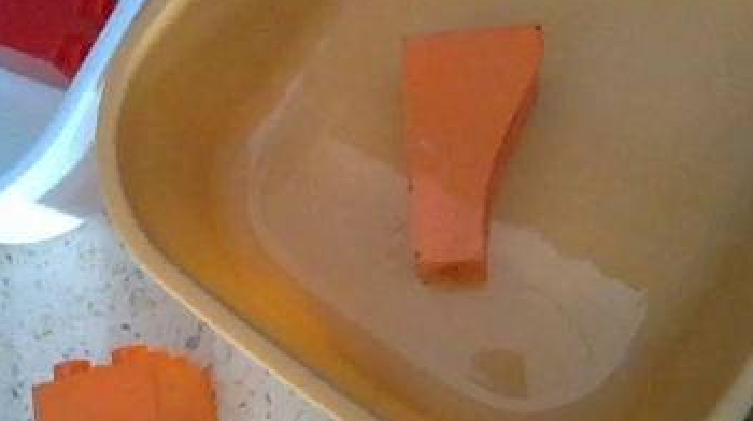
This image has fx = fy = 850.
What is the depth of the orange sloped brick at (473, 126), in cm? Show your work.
Real size ≈ 6.9 cm
Edges: (473, 31), (473, 284)
Apparent size = 284 - 31 = 253 px
Distance from the camera = focal length · real size / apparent size = 850 · 6.9 / 253 = 23.2 cm
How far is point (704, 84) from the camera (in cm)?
24.5
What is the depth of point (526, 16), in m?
0.260
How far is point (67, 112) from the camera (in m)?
0.206
